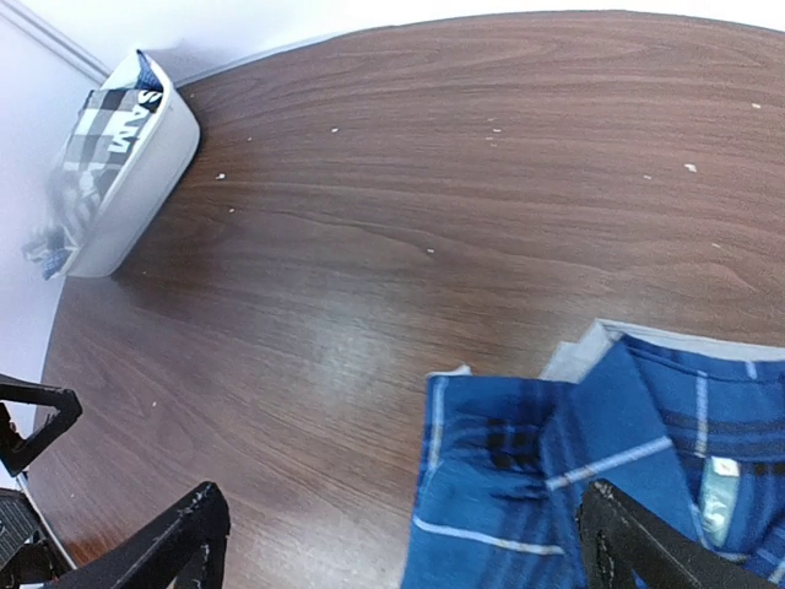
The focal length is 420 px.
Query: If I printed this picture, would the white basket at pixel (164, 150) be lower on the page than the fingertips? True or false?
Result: false
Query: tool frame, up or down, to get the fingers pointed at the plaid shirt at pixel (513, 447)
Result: down
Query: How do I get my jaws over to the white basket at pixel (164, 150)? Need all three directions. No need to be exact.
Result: left by 25 cm; up by 7 cm; forward by 34 cm
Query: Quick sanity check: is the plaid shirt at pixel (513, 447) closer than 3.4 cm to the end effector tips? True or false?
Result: false
